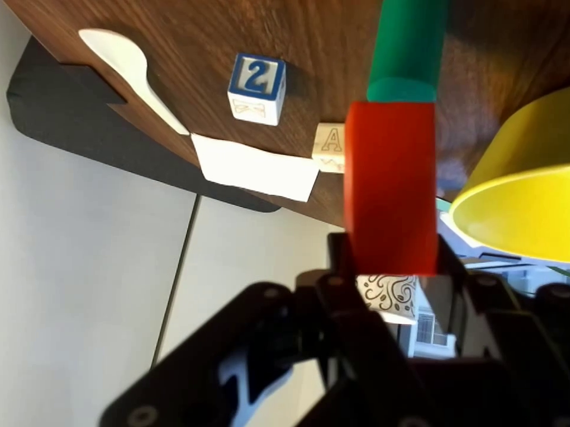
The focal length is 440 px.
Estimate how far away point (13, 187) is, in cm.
140.1
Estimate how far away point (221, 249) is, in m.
1.749
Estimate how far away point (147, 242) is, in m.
1.633
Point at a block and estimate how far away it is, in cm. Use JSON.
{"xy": [391, 184], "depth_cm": 15.1}
